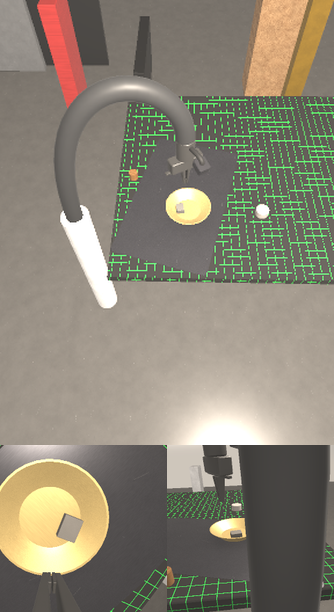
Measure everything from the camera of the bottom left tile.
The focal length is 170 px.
Q1. From where this photo was taken, how far away is the spot at (121, 463)?
A: 0.074 m
B: 0.042 m
C: 0.131 m
D: 0.231 m
A1. D

Q2. I want to know how far the block @ (69, 527) is from the camera.
A: 0.210 m
B: 0.449 m
C: 0.099 m
D: 0.956 m
A2. A

Q3. Tell me how far into the scene the spot at (90, 469) sits, measured from the camera.
A: 0.074 m
B: 0.129 m
C: 0.223 m
A3. C

Q4. Please give distance of the plate @ (41, 514) from the block @ (69, 527).
A: 0.027 m
B: 0.013 m
C: 0.040 m
D: 0.018 m
A4. C

Q5. Not the pixel distance, the real one: how far is the spot at (90, 469) from the spot at (121, 467)?
A: 0.088 m
B: 0.046 m
C: 0.328 m
D: 0.170 m
A5. B

Q6. The spot at (121, 517) and the spot at (121, 463): distance?
A: 0.128 m
B: 0.076 m
C: 0.045 m
A6. B

Q7. How much distance lies between the spot at (99, 533) and the spot at (134, 448), point to point?
A: 0.295 m
B: 0.135 m
A7. B

Q8. How far is the plate @ (41, 514) from me, looking through this camera?
A: 0.129 m
B: 0.216 m
A8. B

